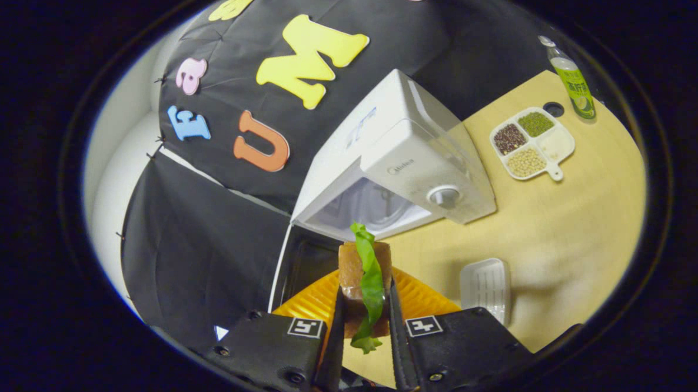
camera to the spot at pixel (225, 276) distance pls 0.911 m.
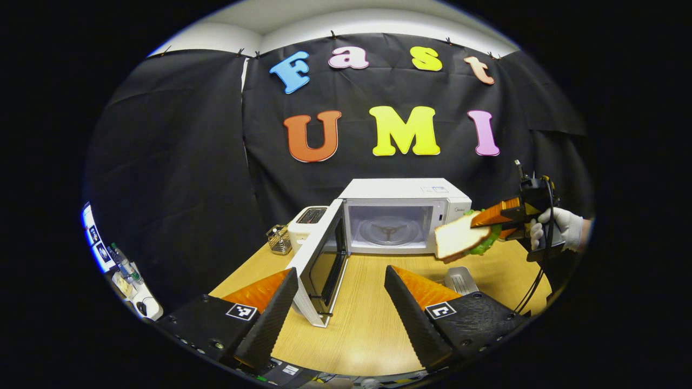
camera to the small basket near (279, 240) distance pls 0.582 m.
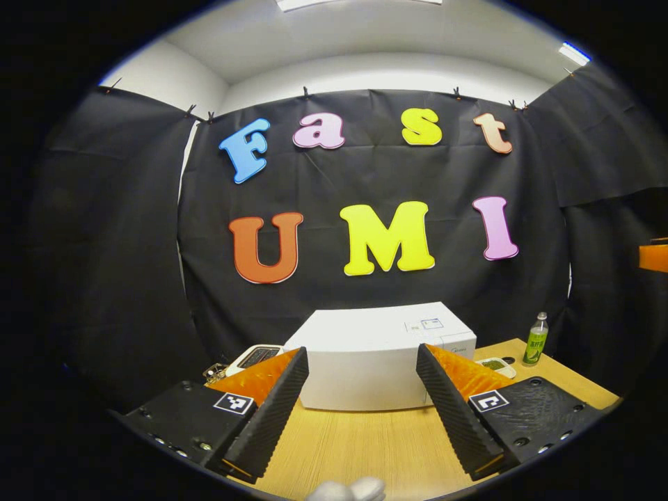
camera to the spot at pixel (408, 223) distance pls 0.789 m.
